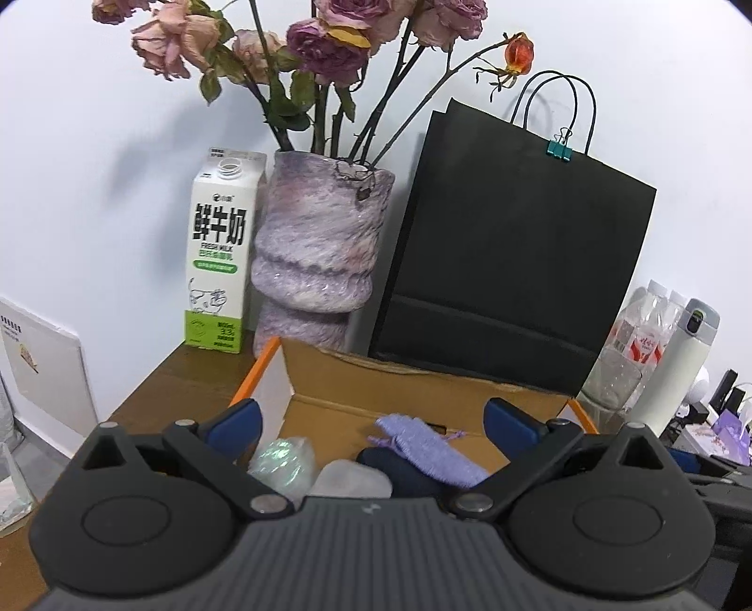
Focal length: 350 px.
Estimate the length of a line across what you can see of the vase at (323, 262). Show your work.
Actual size ≈ 12.1 cm
Edges: (255, 248), (372, 272)
Size in pixels = √((372 - 255)² + (272 - 248)²) = 119 px
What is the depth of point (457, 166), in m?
0.30
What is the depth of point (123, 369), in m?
0.56
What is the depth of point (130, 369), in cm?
55.7
